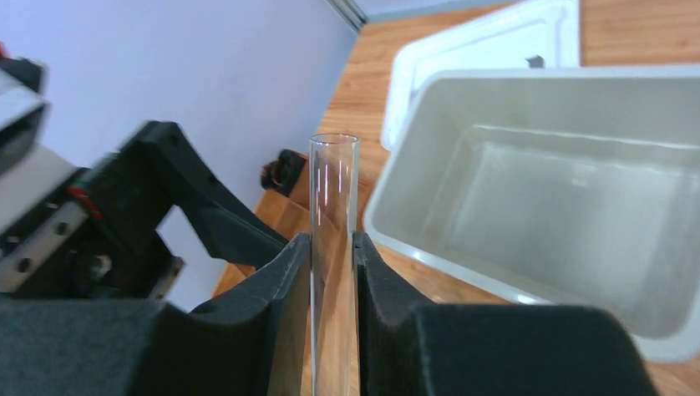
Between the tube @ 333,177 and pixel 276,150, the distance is 26.2 inches.
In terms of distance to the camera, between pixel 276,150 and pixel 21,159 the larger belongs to pixel 276,150.
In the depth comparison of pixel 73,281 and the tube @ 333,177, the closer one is the tube @ 333,177.
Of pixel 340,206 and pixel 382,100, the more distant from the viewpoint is pixel 382,100.
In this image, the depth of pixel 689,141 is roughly 12.8 inches.
